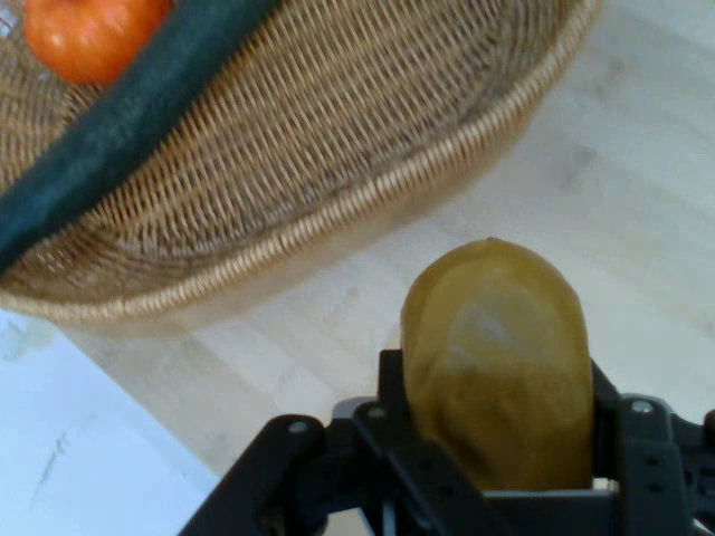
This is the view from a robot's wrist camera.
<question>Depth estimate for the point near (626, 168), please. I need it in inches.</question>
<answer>around 12 in</answer>
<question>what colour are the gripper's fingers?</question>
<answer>they're black.</answer>
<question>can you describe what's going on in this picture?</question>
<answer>a black gripper is holding a yellow-brown, potato-like item above a pale wood-look surface. next to it is a woven basket with a long dark green vegetable and a round orange-red one in it. a white surface shows in the bottom left corner.</answer>
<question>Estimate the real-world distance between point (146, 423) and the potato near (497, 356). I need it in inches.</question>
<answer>around 10 in</answer>
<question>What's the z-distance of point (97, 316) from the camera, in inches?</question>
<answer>around 11 in</answer>
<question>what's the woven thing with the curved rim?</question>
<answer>it's a wicker basket.</answer>
